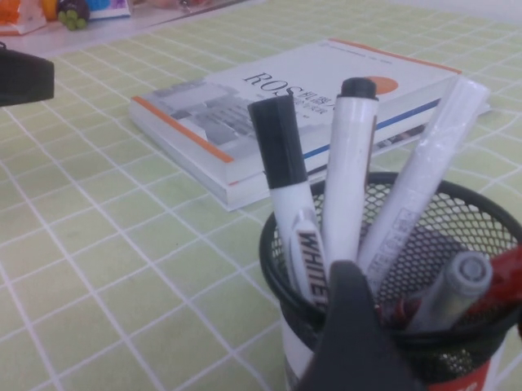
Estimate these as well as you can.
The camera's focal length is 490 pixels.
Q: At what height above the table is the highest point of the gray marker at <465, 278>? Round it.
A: 13 centimeters
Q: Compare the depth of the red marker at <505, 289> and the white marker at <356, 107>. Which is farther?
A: The white marker
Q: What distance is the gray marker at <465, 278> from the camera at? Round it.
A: 10 centimeters
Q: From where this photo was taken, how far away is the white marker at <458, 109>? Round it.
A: 17 centimeters
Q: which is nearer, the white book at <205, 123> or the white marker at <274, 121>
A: The white marker
